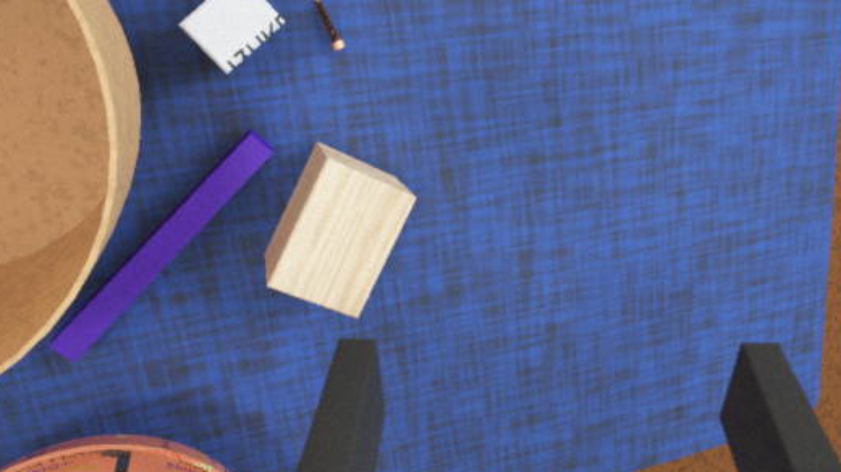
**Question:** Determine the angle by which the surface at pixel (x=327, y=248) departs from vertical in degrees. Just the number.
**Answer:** 90

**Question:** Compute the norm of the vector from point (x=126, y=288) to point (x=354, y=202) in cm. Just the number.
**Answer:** 8

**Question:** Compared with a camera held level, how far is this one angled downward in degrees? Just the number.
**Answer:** 69

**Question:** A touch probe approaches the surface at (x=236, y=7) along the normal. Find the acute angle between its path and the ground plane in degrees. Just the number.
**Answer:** 90

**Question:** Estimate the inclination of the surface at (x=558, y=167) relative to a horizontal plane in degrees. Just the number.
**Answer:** 0

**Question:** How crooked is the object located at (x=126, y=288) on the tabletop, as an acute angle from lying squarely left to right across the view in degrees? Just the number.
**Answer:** 46

